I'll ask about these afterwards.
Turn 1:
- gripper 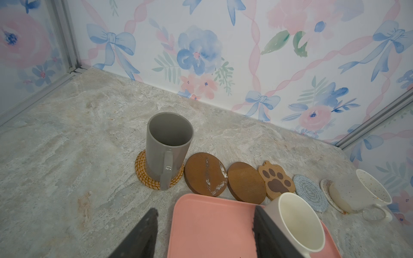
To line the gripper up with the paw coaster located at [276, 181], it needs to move 8 inches right.
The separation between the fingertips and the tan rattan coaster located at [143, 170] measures 10 inches.
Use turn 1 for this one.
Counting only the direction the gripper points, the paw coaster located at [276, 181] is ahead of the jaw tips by 10 inches.
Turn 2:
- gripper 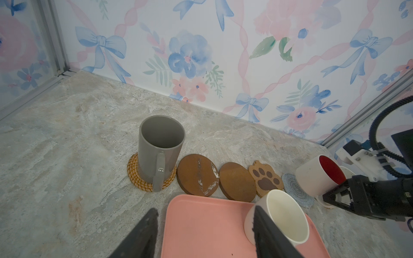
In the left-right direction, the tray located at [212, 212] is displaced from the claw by 1 inch right.
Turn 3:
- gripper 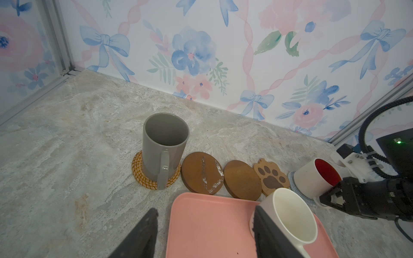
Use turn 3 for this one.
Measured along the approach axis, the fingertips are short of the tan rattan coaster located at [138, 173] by 7 inches.
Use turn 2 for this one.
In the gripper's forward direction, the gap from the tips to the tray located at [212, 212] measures 6 inches.
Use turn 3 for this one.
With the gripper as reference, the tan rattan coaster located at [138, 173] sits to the left.
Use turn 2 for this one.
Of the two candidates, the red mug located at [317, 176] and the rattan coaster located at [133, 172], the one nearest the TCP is the rattan coaster.
